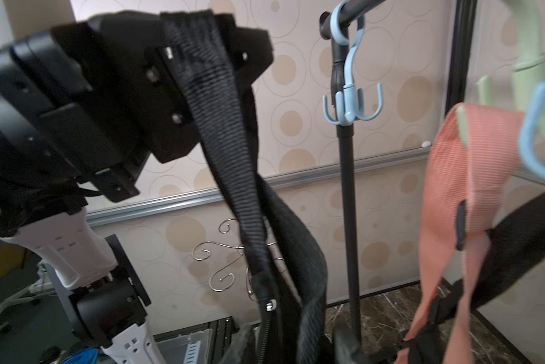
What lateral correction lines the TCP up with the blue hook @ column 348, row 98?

Right: 7.0 cm.

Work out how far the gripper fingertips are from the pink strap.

12.9 cm.

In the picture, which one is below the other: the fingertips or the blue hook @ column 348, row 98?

The fingertips.

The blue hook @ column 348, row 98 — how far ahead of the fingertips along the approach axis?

27.0 cm.

